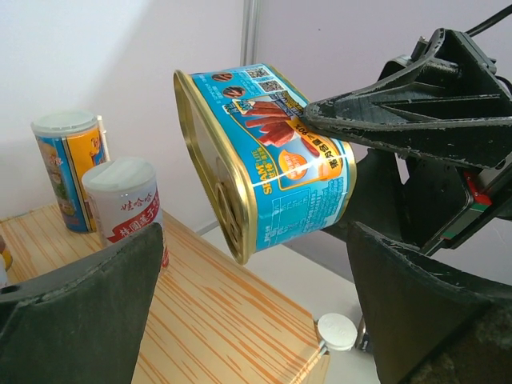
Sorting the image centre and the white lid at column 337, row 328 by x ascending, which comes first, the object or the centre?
the centre

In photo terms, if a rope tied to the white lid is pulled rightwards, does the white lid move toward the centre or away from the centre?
away from the centre

